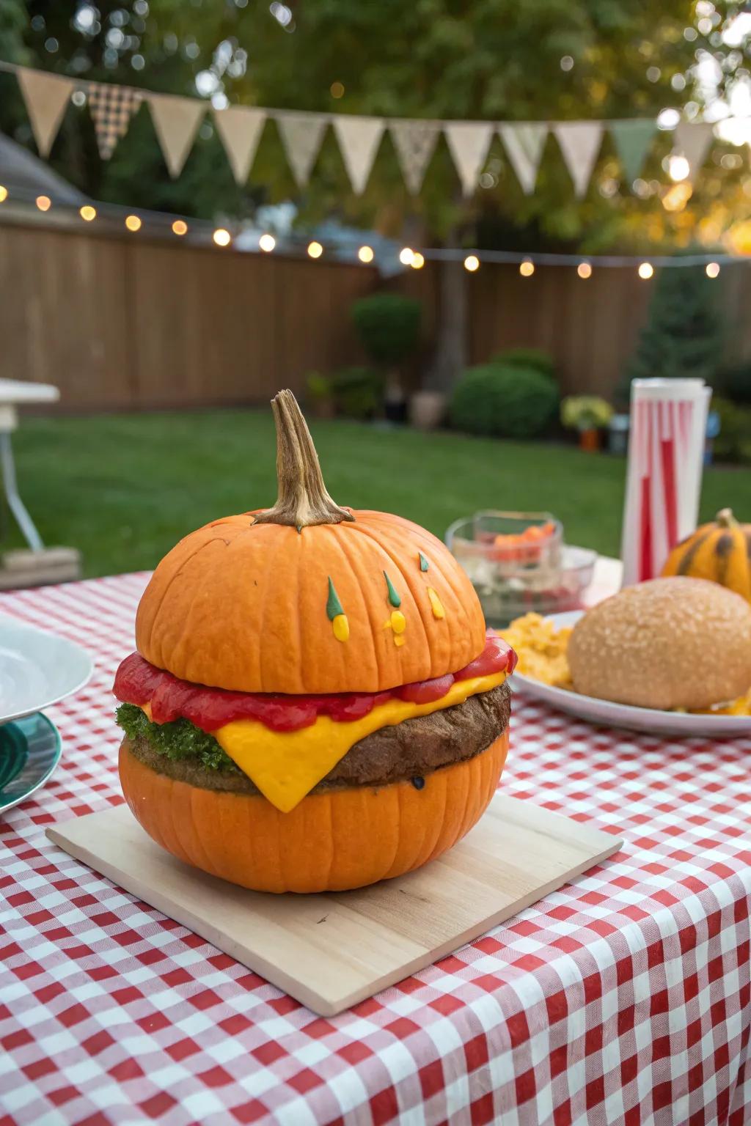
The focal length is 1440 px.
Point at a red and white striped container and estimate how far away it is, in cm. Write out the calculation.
Pixel: (664, 470)
Endpoints: (643, 580), (677, 380)
Span in the image = √((677 - 643)² + (580 - 380)²) = 203 px
True span ≈ 18.7 cm
Depth = focal length × true span / span in the image = 1440 × 18.7 / 203 = 132.7 cm
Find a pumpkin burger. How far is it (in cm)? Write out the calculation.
Pixel: (309, 691)
Endpoints: (292, 397), (309, 891)
Span in the image = √((309 - 292)² + (891 - 397)²) = 494 px
True span ≈ 27.5 cm
Depth = focal length × true span / span in the image = 1440 × 27.5 / 494 = 80.2 cm
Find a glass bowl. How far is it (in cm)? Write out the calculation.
Pixel: (521, 564)
Endpoints: (446, 535), (586, 589)
Span in the image = √((586 - 446)² + (589 - 535)²) = 150 px
True span ≈ 13.5 cm
Depth = focal length × true span / span in the image = 1440 × 13.5 / 150 = 129.6 cm
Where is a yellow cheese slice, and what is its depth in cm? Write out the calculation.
Pixel: (322, 742)
Endpoints: (241, 769), (504, 679)
Span in the image = √((504 - 241)² + (769 - 679)²) = 278 px
True span ≈ 15.2 cm
Depth = focal length × true span / span in the image = 1440 × 15.2 / 278 = 78.7 cm
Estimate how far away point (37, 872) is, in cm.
85.4
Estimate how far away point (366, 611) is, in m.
0.801
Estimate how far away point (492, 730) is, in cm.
83.6
